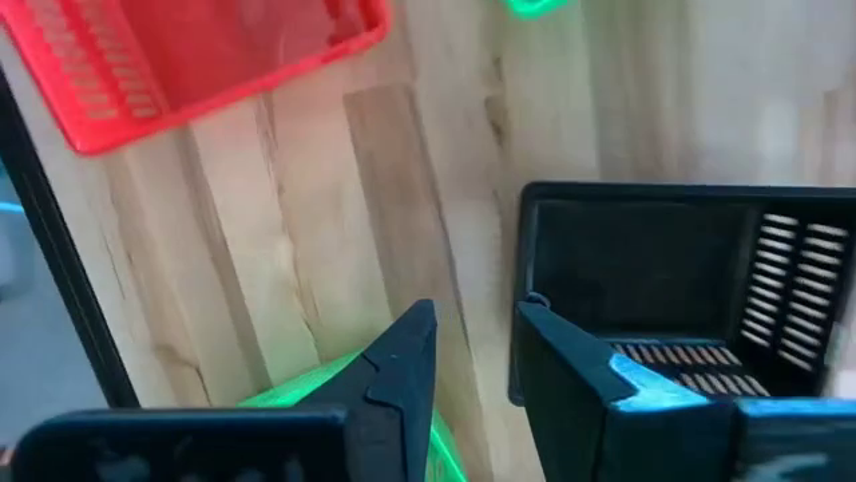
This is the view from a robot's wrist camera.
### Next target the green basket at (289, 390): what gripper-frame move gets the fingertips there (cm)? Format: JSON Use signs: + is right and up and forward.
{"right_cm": -10, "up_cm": -13, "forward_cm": 13}

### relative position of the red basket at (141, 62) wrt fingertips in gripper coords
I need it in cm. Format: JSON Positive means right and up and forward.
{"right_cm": -17, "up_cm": 7, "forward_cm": 15}

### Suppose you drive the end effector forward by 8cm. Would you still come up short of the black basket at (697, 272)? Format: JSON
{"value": true}

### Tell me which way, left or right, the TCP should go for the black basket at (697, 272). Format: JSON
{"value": "right"}

